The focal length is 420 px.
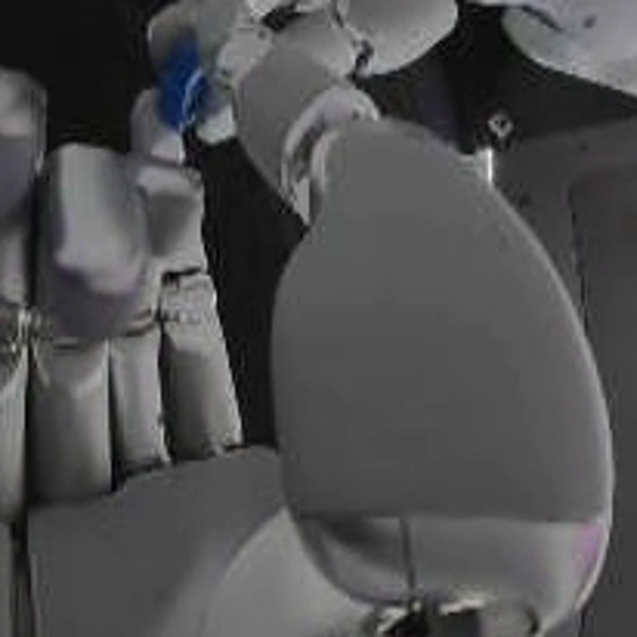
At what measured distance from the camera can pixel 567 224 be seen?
2289mm

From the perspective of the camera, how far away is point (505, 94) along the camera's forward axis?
8.957ft

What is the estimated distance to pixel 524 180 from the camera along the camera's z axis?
2.626 meters

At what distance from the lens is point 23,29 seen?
1.672 feet

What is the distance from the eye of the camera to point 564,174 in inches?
98.22

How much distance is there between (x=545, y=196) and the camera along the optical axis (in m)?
2.473

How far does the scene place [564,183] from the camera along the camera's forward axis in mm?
2456

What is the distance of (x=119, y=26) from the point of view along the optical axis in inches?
27.15

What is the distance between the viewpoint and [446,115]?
280.4cm
